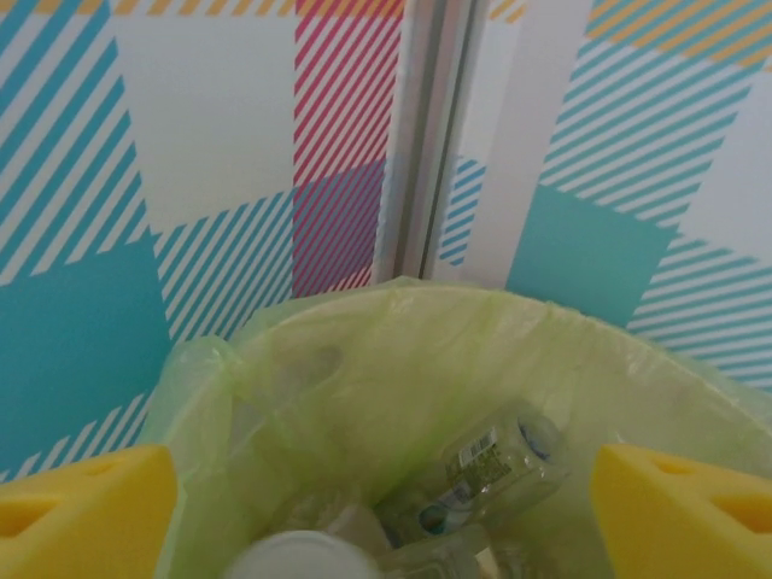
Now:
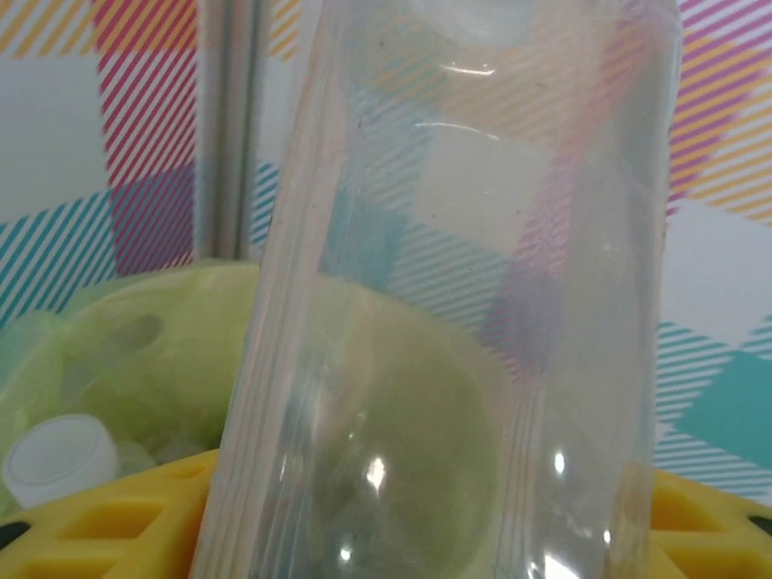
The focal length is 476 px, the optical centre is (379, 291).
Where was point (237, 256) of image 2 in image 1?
[422, 273]
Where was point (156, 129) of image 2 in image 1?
[350, 116]
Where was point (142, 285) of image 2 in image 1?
[327, 307]
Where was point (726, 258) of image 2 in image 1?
out of view
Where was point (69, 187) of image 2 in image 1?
[252, 183]
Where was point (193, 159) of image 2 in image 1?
[384, 156]
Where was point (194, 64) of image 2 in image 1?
[398, 35]
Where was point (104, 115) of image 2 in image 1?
[297, 94]
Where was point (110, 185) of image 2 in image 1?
[295, 182]
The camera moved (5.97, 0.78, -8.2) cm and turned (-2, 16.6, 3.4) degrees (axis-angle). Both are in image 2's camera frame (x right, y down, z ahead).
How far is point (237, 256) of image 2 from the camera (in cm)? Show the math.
In image 1: (422, 273)
Lens distortion: small
Corrected for the turn = (422, 273) rotated by (2, -16.6, -3.4) degrees = (281, 257)
Disparity in x = 281 - 237 = 44 px
Pixels from centre = 281 - 379 = -98 px
Depth = (focal length * move right - pixels from centre * move ahead) / disparity = (476 * 5.97 - (-98) * (-8.2)) / 44 = (2841.72 - 803.6) / 44 = 2038.12 / 44 = 46.3 cm
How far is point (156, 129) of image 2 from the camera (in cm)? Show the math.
In image 1: (350, 116)
Lens distortion: small
Corrected for the turn = (350, 116) rotated by (2, -16.6, -3.4) degrees = (191, 91)
Disparity in y = 91 - 129 = -38 px
Pixels from centre = 91 - 291 = -200 px
Depth = (focal length * move down - pixels from centre * move ahead) / disparity = (476 * 0.78 - (-200) * (-8.2)) / (-38) = (371.28 - 1640) / (-38) = -1268.72 / (-38) = 33.4 cm
